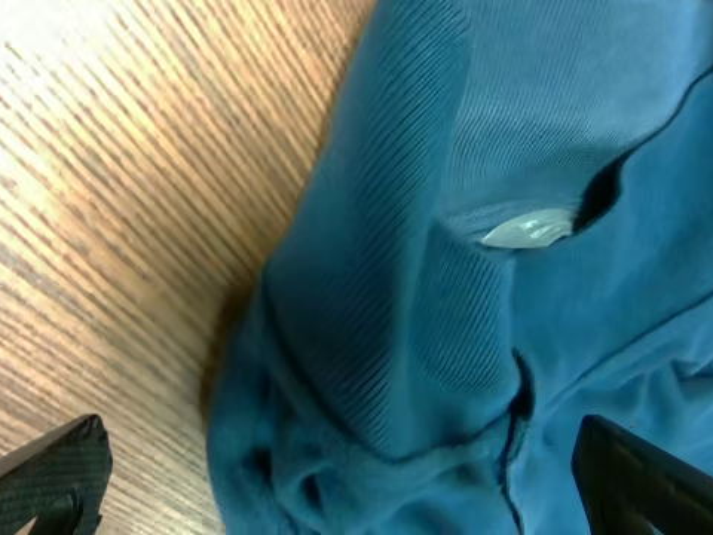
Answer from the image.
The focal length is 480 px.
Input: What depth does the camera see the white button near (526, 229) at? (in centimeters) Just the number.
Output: 16.1
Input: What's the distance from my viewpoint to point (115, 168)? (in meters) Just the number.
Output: 0.104
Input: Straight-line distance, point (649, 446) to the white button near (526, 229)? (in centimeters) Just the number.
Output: 9.3
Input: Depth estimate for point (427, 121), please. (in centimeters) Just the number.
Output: 11.3
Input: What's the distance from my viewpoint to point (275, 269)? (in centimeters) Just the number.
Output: 12.2
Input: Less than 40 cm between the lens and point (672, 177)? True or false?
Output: true
